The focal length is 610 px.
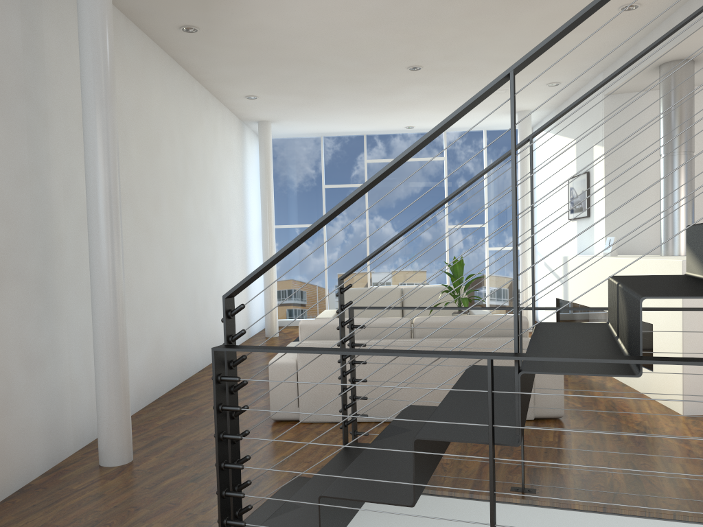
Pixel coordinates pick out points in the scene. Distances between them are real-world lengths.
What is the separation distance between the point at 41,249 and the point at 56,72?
0.86 m

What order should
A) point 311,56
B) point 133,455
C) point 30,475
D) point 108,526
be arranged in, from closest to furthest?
point 108,526
point 30,475
point 133,455
point 311,56

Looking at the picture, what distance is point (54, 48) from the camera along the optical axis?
9.42 feet

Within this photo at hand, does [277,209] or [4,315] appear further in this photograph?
[277,209]

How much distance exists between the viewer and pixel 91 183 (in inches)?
106

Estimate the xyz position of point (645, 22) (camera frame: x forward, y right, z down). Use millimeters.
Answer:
(4040, 1953, -1708)

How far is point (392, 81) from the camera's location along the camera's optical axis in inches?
208

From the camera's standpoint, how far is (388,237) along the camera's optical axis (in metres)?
7.76

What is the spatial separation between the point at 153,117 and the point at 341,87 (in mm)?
1930

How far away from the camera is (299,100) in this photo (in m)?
5.86

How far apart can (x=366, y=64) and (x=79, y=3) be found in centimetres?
255

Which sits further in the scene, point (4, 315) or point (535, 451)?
point (535, 451)

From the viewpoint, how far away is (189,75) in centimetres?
489

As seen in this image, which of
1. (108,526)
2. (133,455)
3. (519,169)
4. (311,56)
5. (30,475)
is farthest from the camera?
(519,169)

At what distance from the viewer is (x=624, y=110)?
5.11m

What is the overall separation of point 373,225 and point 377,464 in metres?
6.16

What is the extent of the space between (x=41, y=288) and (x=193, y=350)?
7.19ft

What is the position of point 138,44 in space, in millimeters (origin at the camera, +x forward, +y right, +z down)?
(3872, -1356, -1497)

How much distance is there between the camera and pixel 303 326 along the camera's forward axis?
11.1 feet

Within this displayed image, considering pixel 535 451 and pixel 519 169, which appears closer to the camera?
pixel 535 451

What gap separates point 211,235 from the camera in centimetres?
542

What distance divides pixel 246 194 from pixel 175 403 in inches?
135

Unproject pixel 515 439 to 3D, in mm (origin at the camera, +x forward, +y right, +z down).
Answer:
(1399, 376, 368)
